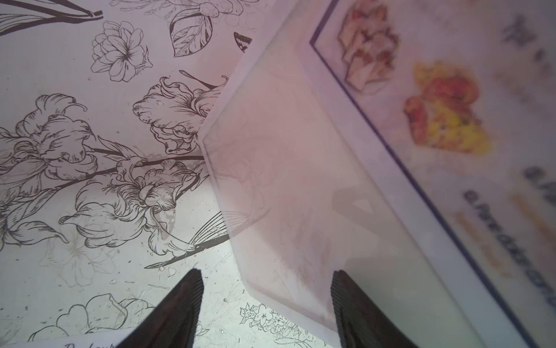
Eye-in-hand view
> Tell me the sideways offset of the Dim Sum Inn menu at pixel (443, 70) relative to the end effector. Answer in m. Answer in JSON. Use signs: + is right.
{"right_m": 0.050}
